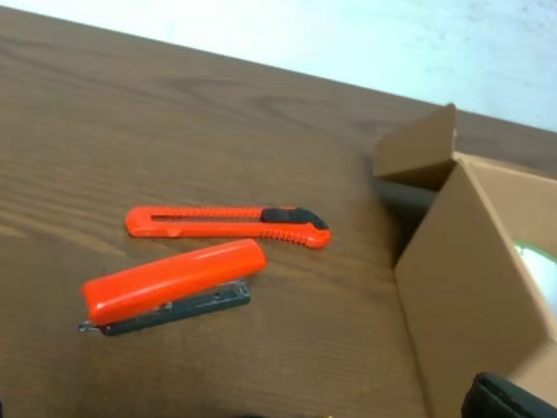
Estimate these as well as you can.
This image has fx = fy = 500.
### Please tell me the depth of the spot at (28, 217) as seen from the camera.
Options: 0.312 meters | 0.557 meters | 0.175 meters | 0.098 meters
0.312 meters

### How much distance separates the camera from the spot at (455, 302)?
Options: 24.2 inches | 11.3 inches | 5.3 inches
11.3 inches

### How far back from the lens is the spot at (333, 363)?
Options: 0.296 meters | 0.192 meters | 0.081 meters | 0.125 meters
0.296 meters

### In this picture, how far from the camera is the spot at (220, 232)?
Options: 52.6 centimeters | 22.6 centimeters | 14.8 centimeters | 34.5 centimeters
34.5 centimeters

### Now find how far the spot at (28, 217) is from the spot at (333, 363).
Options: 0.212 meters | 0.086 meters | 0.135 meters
0.212 meters

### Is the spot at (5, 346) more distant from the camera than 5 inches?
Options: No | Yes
Yes

